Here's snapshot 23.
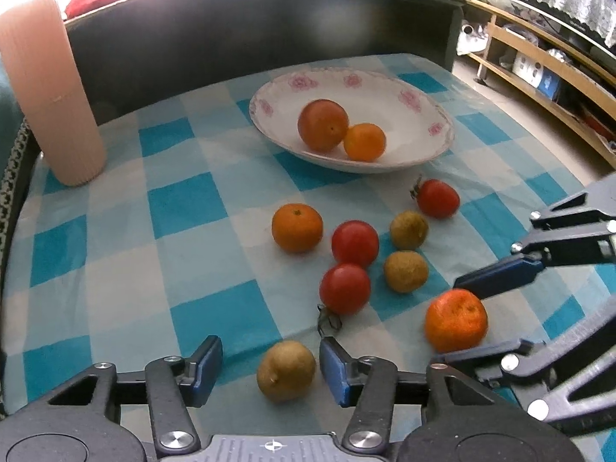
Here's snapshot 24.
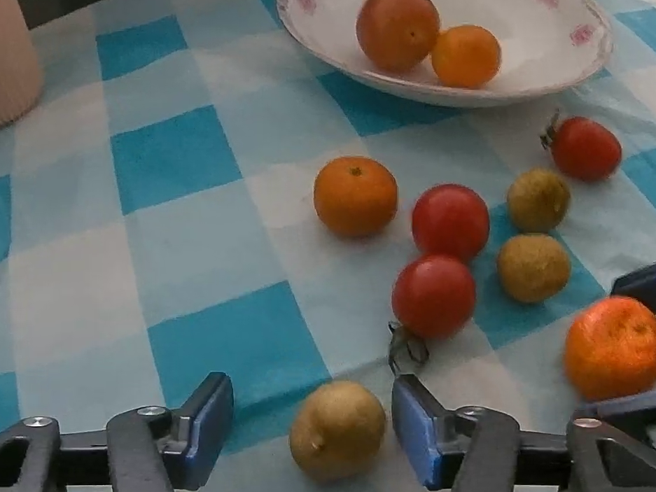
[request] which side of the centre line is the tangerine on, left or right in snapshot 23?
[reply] right
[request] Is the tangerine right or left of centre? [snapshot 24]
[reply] right
